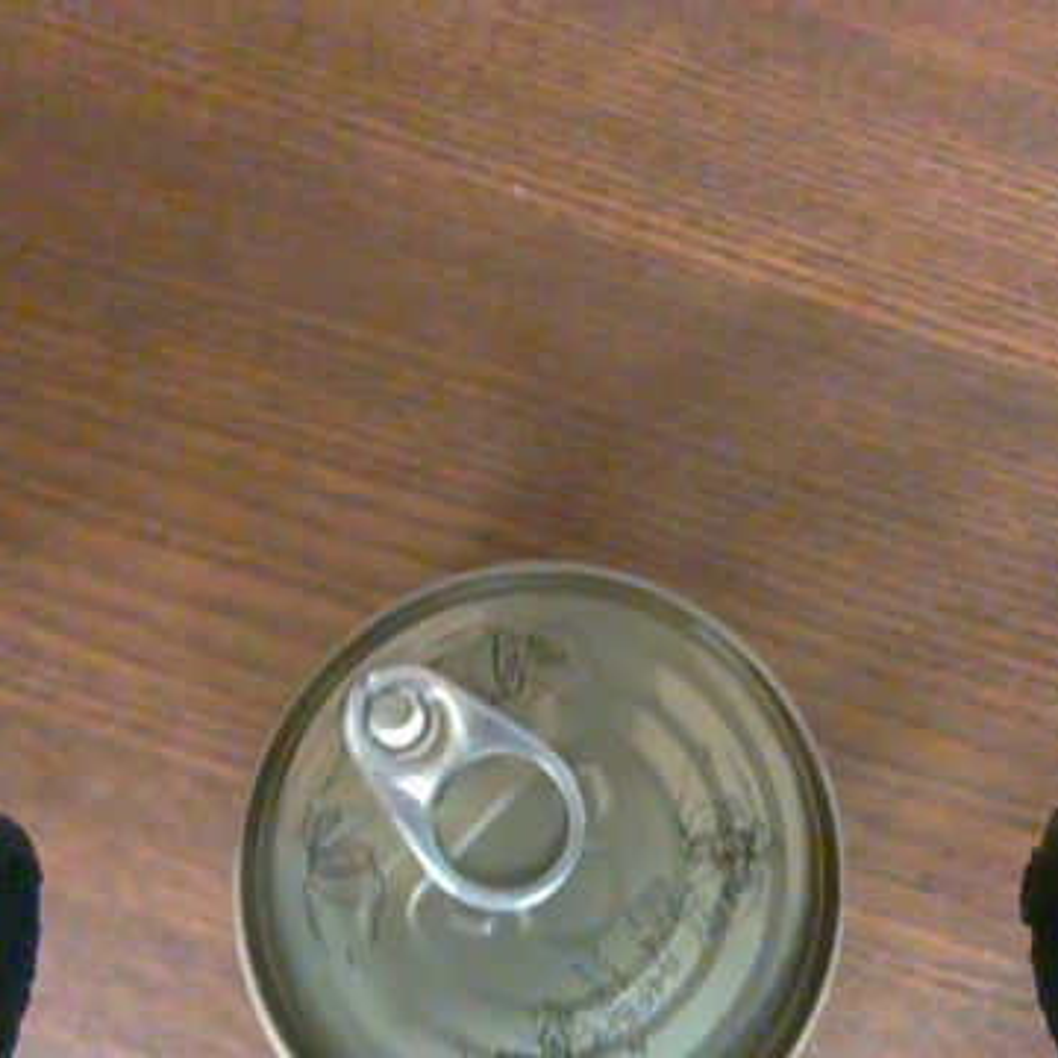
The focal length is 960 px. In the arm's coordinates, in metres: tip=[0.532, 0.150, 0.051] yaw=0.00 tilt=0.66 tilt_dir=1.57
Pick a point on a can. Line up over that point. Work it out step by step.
Can: at (539, 862)
Spot straight below the gripper: (555, 838)
Error right in the picture ≈ -0.002 m
Error up in the picture ≈ -0.003 m
Picture right, in the arm's axes = (cos(yaw), sin(yaw)) = (cos(0.00), sin(0.00)) = (1.000, 0.000)
Picture up, in the arm's axes = (-sin(yaw), cos(yaw)) = (0.000, 1.000)
Move = error right · picture right + error up · picture up = -0.002 · (1.000, 0.000) + (-0.003) · (0.000, 1.000) = (-0.002, -0.003) m
New position = tip + move = (0.532, 0.150) + (-0.002, -0.003) = (0.530, 0.147) m
Length of the move = √((-0.002)² + (-0.003)²) = 0.004 m
Lined up to begin with (within 0.02 m)? 0.004 < 0.02, so yes
